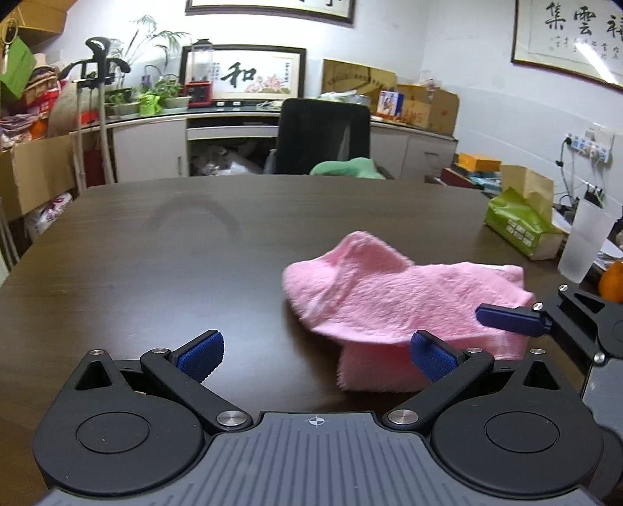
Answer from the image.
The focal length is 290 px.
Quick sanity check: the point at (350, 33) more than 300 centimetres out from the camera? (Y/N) N
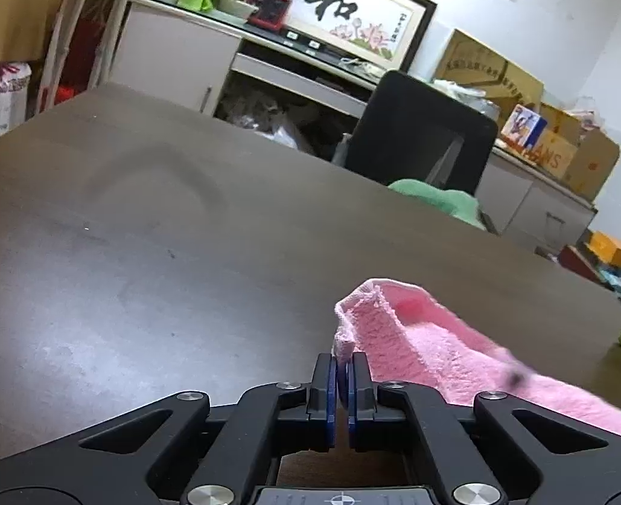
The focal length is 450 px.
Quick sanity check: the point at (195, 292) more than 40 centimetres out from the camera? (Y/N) N
